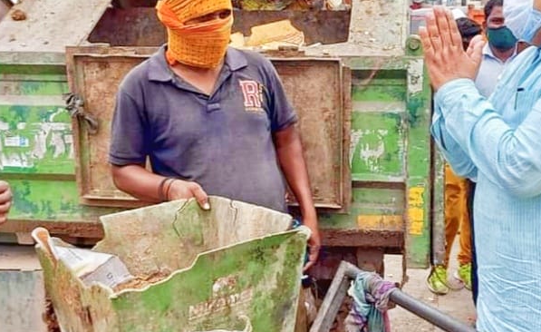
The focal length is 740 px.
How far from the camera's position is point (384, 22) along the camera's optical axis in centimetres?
300

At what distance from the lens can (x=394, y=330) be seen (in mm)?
4267

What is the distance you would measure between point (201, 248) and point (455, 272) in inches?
127

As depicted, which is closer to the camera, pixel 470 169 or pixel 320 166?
pixel 470 169

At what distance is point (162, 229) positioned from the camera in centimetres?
222

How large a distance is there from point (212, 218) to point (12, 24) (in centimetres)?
149

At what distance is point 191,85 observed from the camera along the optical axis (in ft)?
7.91

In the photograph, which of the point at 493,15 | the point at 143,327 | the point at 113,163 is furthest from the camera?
the point at 493,15

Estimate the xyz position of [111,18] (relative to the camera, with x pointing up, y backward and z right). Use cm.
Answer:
(83, -410, -89)

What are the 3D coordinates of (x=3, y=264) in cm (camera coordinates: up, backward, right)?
(-39, -292, -106)

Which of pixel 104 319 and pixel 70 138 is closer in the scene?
pixel 104 319

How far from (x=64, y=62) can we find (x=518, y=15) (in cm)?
177

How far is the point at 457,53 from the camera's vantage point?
1762 millimetres

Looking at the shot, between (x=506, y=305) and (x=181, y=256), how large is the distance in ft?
3.19

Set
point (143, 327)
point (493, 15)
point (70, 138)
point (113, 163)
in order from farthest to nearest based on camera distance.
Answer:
point (493, 15), point (70, 138), point (113, 163), point (143, 327)

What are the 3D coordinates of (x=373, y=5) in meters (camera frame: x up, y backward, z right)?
(0.68, -3.13, 0.44)

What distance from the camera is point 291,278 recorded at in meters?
1.89

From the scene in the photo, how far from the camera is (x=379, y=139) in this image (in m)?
2.74

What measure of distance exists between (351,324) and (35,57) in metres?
1.63

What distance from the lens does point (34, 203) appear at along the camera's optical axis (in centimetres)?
296

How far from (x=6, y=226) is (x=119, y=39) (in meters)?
1.52

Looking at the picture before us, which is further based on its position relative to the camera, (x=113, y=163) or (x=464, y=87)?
(x=113, y=163)

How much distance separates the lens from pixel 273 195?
2.44 metres
